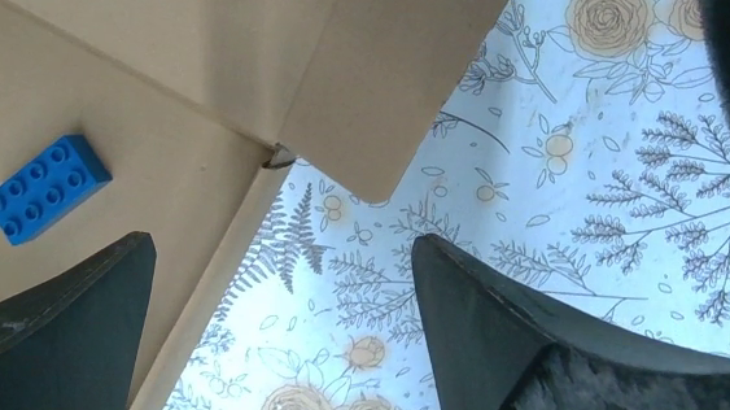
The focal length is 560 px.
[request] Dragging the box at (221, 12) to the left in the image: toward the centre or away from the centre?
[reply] away from the centre
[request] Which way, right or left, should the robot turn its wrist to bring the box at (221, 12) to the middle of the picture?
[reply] left
